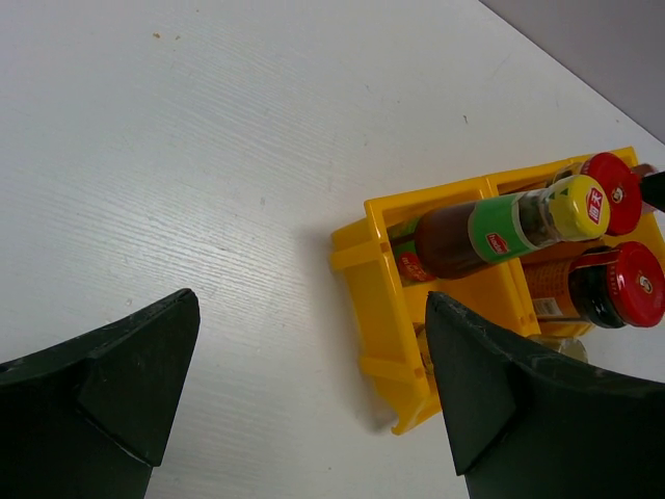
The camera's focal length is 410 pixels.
Which is nearer to the camera, would you say: the point at (x=490, y=58) or the tray seen at (x=379, y=312)?
tray seen at (x=379, y=312)
I'm checking: the point at (x=353, y=372) further than 800 mm from the camera? Reply YES or NO.
NO
Looking at this photo, is the point at (x=191, y=453) or the point at (x=483, y=439) farther from where the picture was taken?
point at (x=191, y=453)
Not the pixel distance, the real one: how far is the tray seen at (x=379, y=312) from the point at (x=349, y=389) (millimeters)? Just the number.
77
Need the farther of the point at (x=26, y=32) and the point at (x=559, y=463) from the camera.
point at (x=26, y=32)
